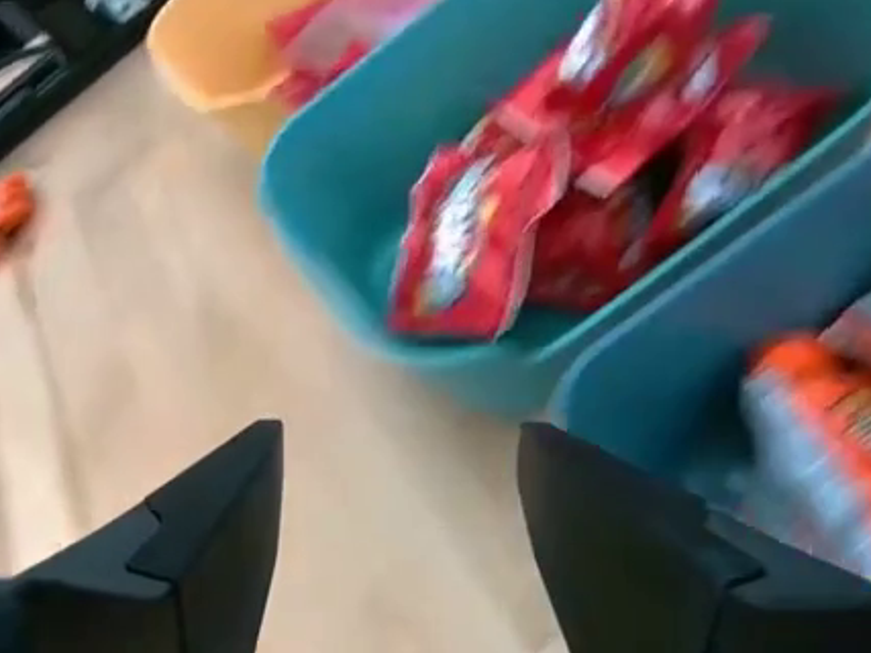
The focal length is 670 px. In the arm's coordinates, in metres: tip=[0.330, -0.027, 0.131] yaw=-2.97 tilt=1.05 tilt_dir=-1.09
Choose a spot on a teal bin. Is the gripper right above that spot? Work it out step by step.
Teal bin: pixel (408, 101)
Where the gripper would land: (580, 609)
Offset right in the picture ≈ -0.021 m
Offset up in the picture ≈ 0.196 m
Picture right, in the arm's axes = (cos(yaw), sin(yaw)) = (cos(-2.97), sin(-2.97)) = (-0.985, -0.171)
Picture up, in the arm's axes = (-sin(yaw), cos(yaw)) = (0.171, -0.985)
Move = offset right · picture right + offset up · picture up = -0.021 · (-0.985, -0.171) + 0.196 · (0.171, -0.985) = (0.054, -0.189) m
Goal = tip + move = (0.330, -0.027) + (0.054, -0.189) = (0.384, -0.216) m
Length of the move = √(0.054² + (-0.189)²) = 0.197 m
Lined up (within 0.02 m)? 0.197 ≥ 0.02, so no
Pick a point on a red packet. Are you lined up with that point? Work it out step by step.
Red packet: pixel (482, 196)
Where the gripper would land: (580, 609)
Offset right in the picture ≈ 0.003 m
Offset up in the picture ≈ 0.129 m
Picture right, in the arm's axes = (cos(yaw), sin(yaw)) = (cos(-2.97), sin(-2.97)) = (-0.985, -0.171)
Picture up, in the arm's axes = (-sin(yaw), cos(yaw)) = (0.171, -0.985)
Move = offset right · picture right + offset up · picture up = 0.003 · (-0.985, -0.171) + 0.129 · (0.171, -0.985) = (0.019, -0.128) m
Goal = tip + move = (0.330, -0.027) + (0.019, -0.128) = (0.349, -0.155) m
Length of the move = √(0.019² + (-0.128)²) = 0.129 m
Lined up (within 0.02 m)? 0.129 ≥ 0.02, so no
